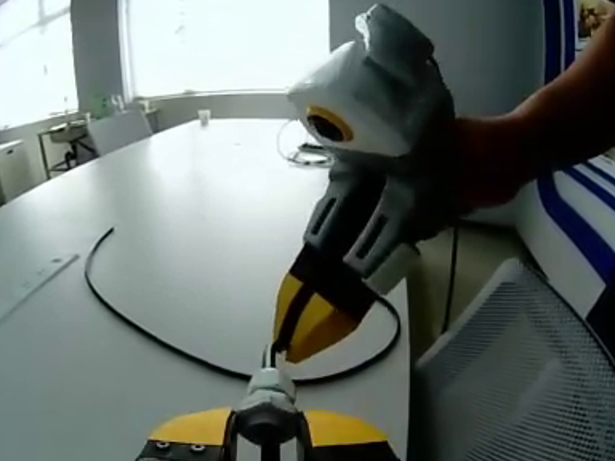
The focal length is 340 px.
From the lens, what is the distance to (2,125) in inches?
115.85

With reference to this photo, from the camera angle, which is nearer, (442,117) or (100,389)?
(442,117)

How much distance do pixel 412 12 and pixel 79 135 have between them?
9.470 ft

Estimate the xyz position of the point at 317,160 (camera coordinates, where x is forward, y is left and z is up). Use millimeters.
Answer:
(1081, -36, 225)

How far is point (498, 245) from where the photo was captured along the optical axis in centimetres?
226.3

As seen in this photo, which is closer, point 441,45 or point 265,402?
point 265,402

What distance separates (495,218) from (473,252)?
460 mm

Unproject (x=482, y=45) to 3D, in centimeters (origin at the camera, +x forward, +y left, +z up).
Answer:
(183.5, -121.9, 126.5)

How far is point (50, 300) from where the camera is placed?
403 mm

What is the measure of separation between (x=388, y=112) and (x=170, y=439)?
0.155m

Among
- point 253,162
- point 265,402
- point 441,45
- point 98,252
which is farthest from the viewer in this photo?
point 441,45

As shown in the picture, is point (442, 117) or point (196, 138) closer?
point (442, 117)

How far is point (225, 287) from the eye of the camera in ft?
1.522

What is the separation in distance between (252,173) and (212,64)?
194.6 cm

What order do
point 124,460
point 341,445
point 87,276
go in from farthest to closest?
point 87,276 → point 124,460 → point 341,445

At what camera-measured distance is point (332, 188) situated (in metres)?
0.225

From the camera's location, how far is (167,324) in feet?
1.271

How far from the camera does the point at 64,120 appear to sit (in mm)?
2733

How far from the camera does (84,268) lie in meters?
0.488

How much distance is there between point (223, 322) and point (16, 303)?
35.7 cm

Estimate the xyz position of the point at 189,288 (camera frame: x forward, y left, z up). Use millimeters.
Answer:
(457, 167, -82)

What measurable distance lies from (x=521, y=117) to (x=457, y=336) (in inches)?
8.33

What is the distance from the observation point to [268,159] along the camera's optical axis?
3.597 ft
